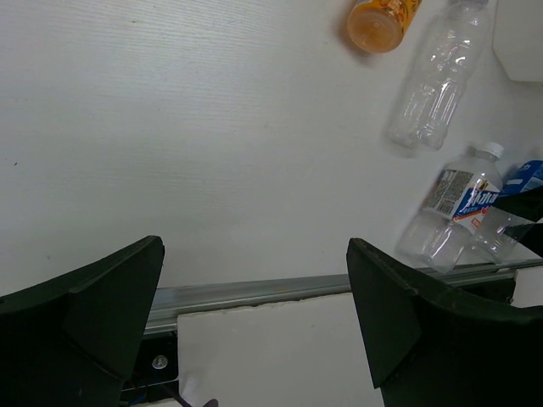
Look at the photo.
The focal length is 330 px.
Question: the surface at (227, 92) or the surface at (390, 377) nearer to camera
Answer: The surface at (390, 377)

Question: Camera distance of the surface at (88, 29)?
Answer: Roughly 318mm

Question: Which is farther away in this picture, the surface at (375, 276) or the surface at (83, 122)?
Answer: The surface at (83, 122)

